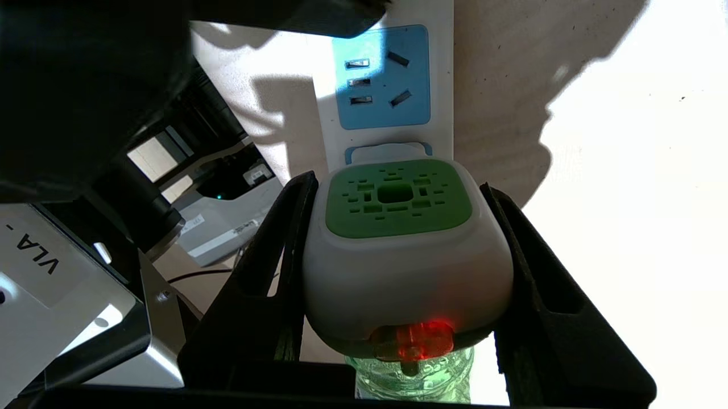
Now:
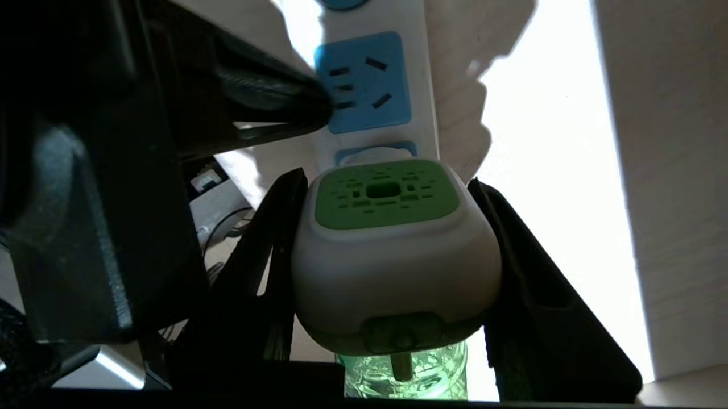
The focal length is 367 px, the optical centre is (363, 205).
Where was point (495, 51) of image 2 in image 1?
out of view
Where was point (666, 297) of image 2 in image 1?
out of view
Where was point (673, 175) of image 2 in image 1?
out of view
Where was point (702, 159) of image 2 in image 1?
out of view
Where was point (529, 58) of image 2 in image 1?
out of view
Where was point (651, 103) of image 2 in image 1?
out of view
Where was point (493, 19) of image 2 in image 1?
out of view
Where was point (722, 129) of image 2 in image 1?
out of view
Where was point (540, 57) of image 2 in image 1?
out of view
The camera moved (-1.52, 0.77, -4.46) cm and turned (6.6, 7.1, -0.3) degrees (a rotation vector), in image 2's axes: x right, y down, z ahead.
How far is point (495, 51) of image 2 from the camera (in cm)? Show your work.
Same point in image 1: out of view, so can't triangulate
Depth by eye: about 18.2 cm
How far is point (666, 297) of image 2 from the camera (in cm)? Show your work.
Same point in image 1: out of view, so can't triangulate
Depth by eye: about 24.0 cm
